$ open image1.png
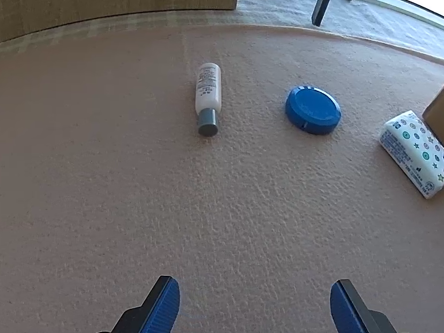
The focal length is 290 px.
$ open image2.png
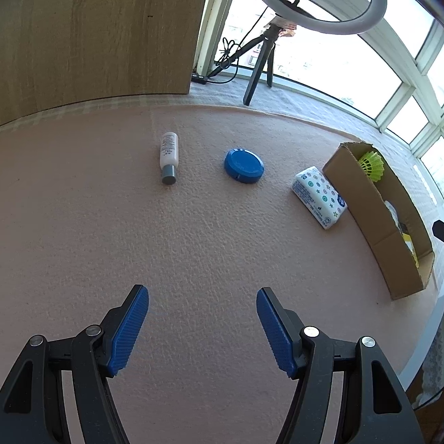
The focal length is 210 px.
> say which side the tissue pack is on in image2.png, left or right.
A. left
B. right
B. right
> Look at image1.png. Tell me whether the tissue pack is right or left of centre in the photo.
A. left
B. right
B. right
